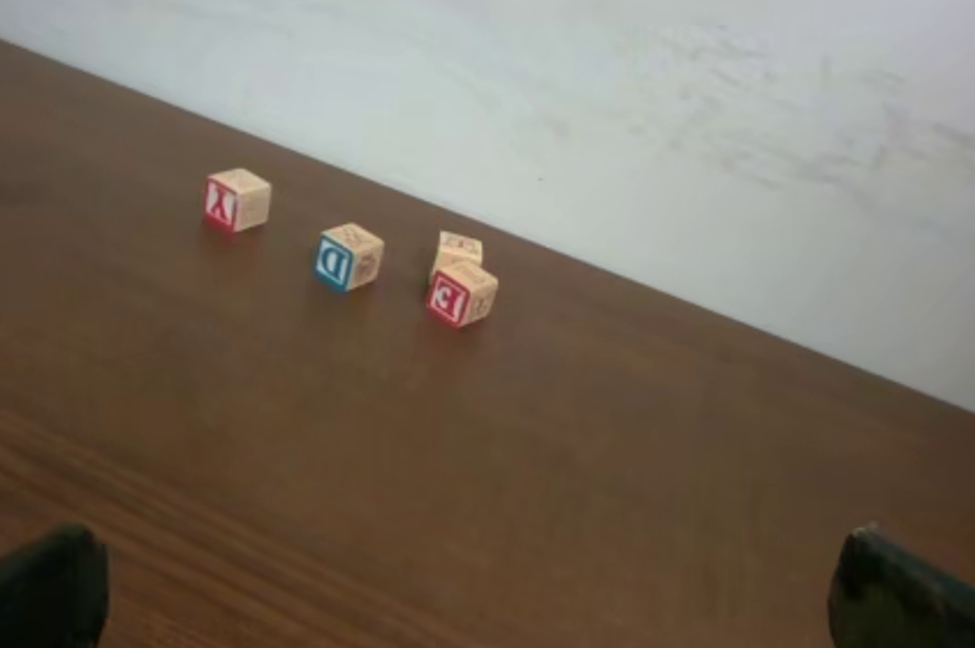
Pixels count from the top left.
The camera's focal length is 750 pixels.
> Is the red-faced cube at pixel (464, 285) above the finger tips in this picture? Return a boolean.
True
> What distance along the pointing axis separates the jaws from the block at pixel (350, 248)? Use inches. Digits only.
14.3
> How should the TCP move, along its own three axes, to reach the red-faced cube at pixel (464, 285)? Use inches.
left: 0.1, down: 4.7, forward: 14.0
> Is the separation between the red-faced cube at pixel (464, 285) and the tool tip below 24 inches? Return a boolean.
True
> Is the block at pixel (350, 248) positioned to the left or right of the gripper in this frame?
left
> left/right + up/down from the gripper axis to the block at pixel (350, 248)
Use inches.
left: 2.9, down: 3.9
